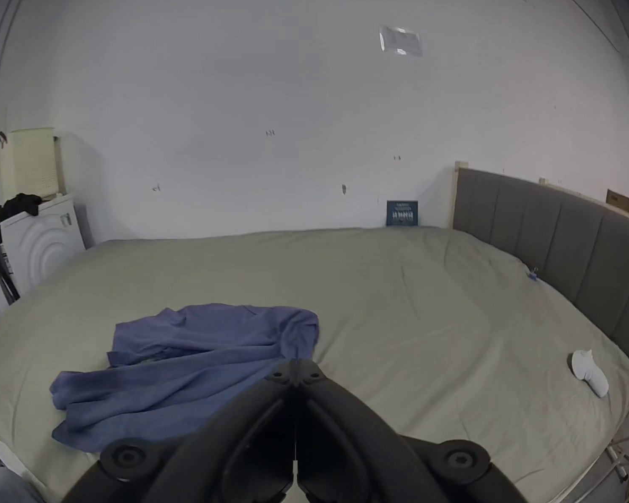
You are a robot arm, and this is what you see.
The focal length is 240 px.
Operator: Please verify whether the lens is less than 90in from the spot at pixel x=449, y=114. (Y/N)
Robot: Y.
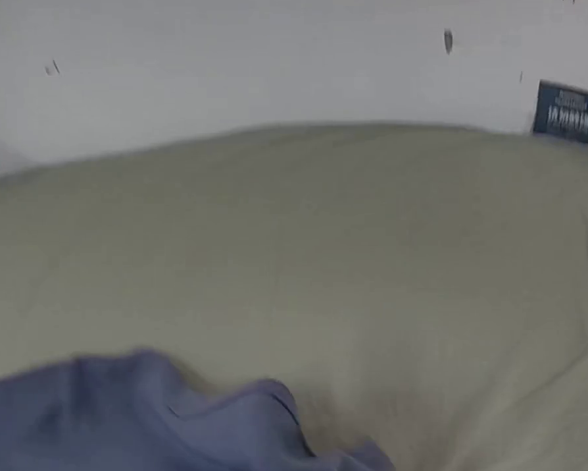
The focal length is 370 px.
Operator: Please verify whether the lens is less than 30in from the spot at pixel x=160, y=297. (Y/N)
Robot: Y.
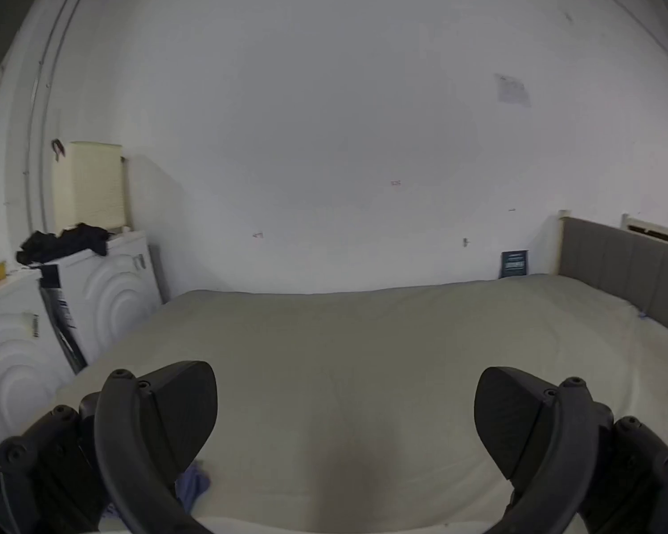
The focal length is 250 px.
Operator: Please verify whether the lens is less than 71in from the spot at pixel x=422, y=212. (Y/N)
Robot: Y.
